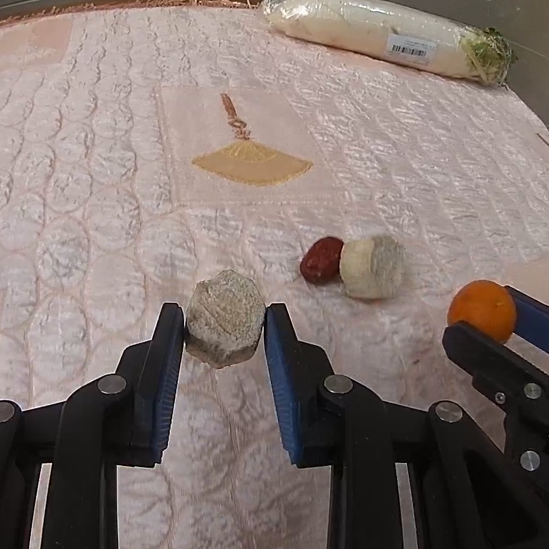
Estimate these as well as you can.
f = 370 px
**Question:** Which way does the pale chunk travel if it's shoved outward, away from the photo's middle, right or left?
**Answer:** right

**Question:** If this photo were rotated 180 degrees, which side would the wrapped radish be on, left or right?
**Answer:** left

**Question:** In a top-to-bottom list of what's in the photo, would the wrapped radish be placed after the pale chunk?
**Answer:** no

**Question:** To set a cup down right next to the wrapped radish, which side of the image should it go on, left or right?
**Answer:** right

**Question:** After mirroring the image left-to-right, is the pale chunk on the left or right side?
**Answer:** left

